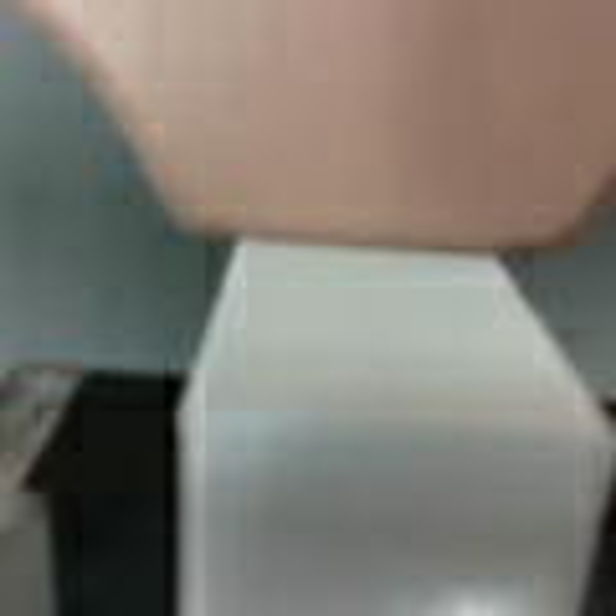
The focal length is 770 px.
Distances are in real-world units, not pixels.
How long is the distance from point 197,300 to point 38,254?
29 mm

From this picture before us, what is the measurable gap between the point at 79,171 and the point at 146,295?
2.4 cm

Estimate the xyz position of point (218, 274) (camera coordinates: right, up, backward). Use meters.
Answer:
(-0.021, 0.010, -0.140)

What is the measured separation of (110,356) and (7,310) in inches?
0.77

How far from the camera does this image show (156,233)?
0.450 ft

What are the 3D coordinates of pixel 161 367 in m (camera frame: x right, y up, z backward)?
(-0.032, -0.007, -0.147)

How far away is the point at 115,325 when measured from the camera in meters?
0.144

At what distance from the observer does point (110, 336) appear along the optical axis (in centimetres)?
14.5

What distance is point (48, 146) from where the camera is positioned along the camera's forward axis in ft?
0.431

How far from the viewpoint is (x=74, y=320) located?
14.3cm

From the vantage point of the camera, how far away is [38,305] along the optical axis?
0.142 m

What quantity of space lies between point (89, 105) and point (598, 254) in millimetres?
91

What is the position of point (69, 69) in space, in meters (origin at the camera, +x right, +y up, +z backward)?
(-0.043, 0.043, -0.129)

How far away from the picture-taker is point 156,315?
5.63 inches

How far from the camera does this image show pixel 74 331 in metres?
0.144

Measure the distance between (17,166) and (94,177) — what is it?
1.3cm

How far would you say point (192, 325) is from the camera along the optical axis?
0.144 m
